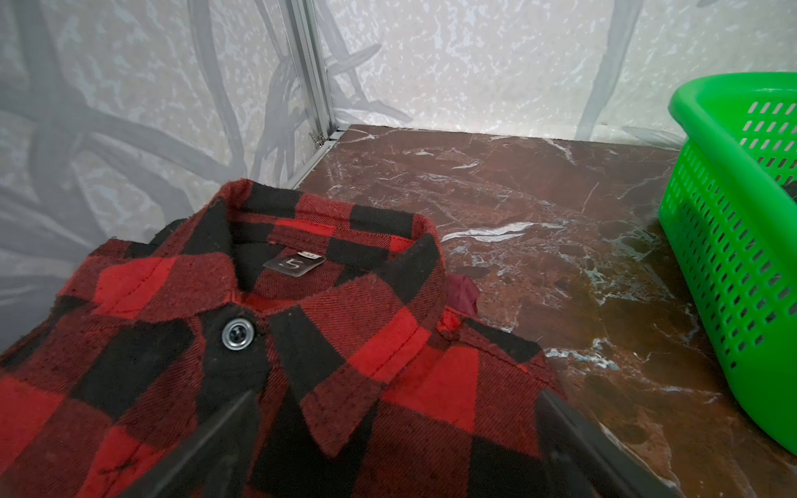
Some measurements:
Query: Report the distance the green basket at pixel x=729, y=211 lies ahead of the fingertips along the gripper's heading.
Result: approximately 8.8 centimetres
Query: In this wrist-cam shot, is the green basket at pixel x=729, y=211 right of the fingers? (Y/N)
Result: Y
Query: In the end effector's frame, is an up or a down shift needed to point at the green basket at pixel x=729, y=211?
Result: up
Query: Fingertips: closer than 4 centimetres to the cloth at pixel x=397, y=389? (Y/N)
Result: Y
